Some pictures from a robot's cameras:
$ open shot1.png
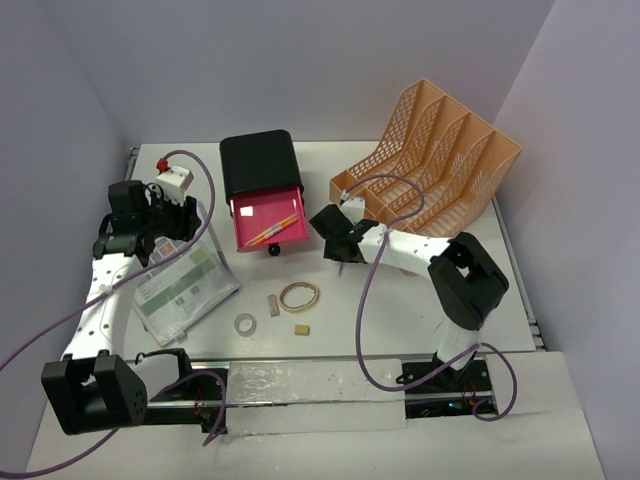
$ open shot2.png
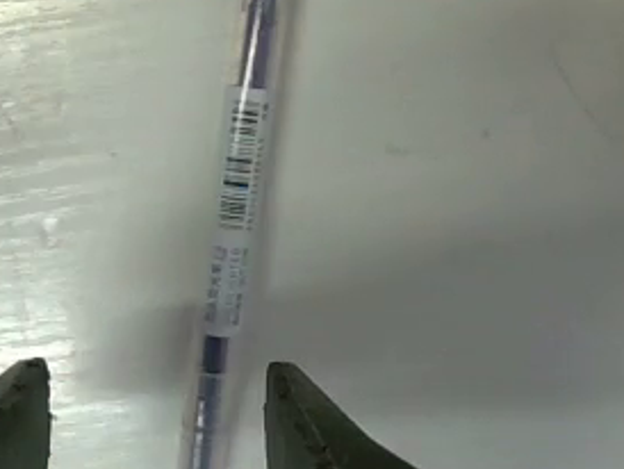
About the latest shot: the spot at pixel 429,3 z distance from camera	17.4 centimeters
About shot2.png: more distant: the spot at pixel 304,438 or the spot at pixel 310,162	the spot at pixel 310,162
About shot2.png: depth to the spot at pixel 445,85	17.8 centimeters
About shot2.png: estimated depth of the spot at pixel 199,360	18.4 centimeters
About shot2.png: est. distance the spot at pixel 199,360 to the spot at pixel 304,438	8.1 centimeters
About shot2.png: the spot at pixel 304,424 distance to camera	11.2 centimeters
